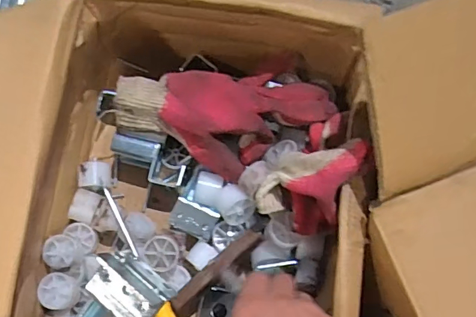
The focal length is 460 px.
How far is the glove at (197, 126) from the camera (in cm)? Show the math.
Edge pixels: (115, 99), (337, 113)
True span ≈ 21.4 cm
Apparent span = √((337 − 115)² + (113 − 99)²) = 222 px
Distance = focal length × true span / apparent span = 460 × 21.4 / 222 = 44.3 cm
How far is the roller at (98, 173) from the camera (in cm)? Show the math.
Edge pixels: (77, 176), (113, 176)
True span ≈ 3.8 cm
Apparent span = 113 − 77 = 36 px
Distance = focal length × true span / apparent span = 460 × 3.8 / 36 = 48.6 cm
